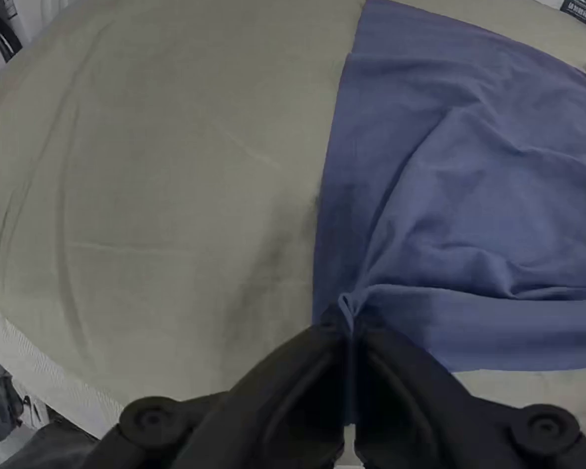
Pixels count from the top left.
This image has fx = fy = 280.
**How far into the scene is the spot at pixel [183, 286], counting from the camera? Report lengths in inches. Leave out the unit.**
6.3

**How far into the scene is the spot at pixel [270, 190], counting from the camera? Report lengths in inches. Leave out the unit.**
7.1

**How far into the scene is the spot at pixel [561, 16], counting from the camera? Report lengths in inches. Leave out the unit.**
17.3

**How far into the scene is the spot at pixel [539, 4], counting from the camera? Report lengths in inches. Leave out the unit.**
18.5

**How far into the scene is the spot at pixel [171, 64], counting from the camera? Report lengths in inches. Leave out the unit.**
9.8

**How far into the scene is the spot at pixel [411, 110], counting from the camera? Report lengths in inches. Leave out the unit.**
7.9

